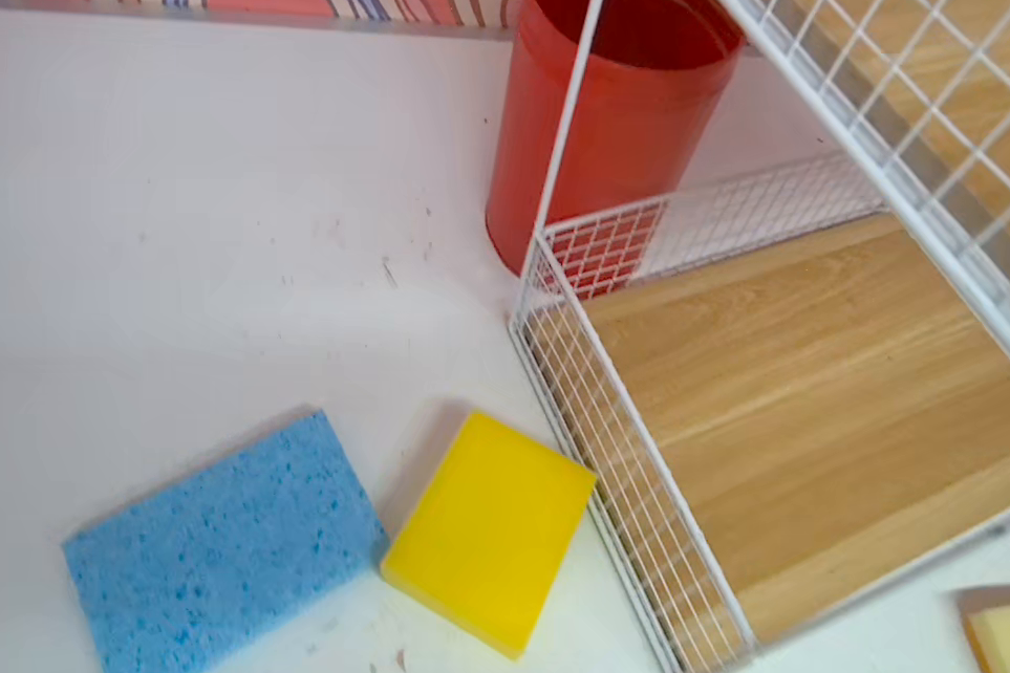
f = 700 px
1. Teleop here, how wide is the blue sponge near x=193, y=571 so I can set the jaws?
Roughly 7.4 centimeters.
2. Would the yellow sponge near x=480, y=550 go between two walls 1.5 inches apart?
No
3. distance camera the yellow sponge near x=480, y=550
Maybe 31.7 centimeters.
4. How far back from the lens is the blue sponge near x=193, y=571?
Roughly 30.4 centimeters from the viewpoint.
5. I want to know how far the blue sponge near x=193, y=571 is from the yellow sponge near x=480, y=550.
Just about 12.4 centimeters.
